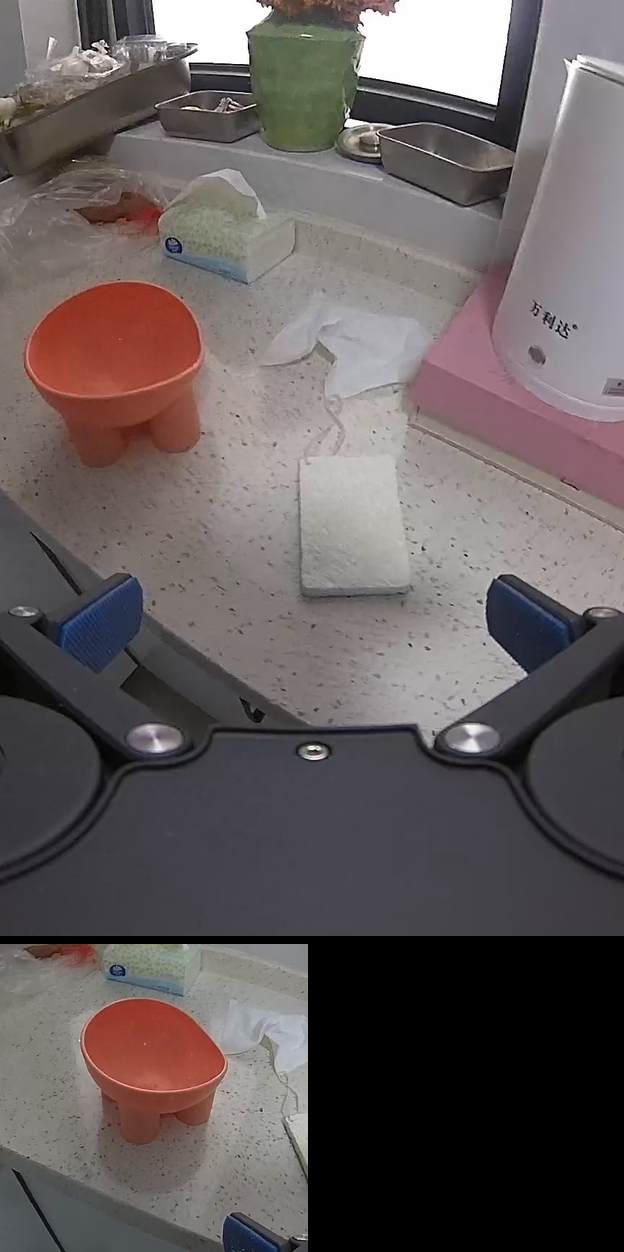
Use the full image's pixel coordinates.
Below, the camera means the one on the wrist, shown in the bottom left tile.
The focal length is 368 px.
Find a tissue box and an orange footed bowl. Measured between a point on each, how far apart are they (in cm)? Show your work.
Tissue box: at (152, 958), depth ≈ 47.9 cm
Orange footed bowl: at (152, 1057), depth ≈ 37.7 cm
Gap in the image plane ≈ 16.5 cm
Depth gap = 47.9 - 37.7 = 10.2 cm
Straight-line distance = sqrt(gap in the image plane^2 + depth gap^2) = sqrt(16.5^2 + 10.2^2) = 19.4 cm
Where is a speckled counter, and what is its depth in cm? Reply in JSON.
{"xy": [21, 1096], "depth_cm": 40.8}
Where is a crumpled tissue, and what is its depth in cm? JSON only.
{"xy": [273, 1032], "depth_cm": 41.3}
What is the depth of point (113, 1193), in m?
0.329
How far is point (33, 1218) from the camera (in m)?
0.596
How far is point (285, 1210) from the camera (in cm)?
30.1
